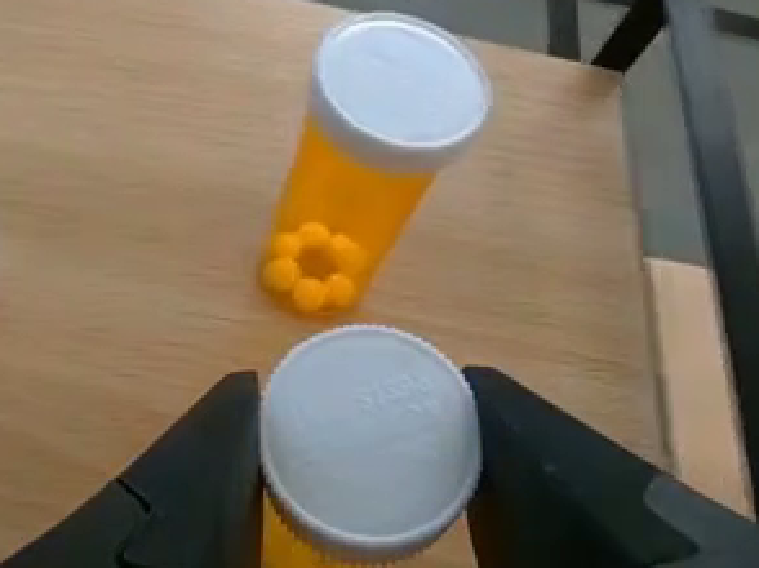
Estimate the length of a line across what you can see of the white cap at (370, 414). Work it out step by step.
Actual span ≈ 2.6 cm
Opposite edges: (370, 326), (370, 561)
Span in pixels = 561 − 326 = 235 px
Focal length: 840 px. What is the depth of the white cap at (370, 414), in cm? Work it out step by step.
Distance = focal length × actual span / span in pixels = 840 × 2.6 / 235 = 9.3 cm
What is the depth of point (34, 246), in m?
0.168
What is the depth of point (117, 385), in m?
0.155
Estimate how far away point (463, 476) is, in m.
0.091
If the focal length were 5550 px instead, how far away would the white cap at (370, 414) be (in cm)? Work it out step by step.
Distance = focal length × actual span / span in pixels = 5550 × 2.6 / 235 = 61.4 cm
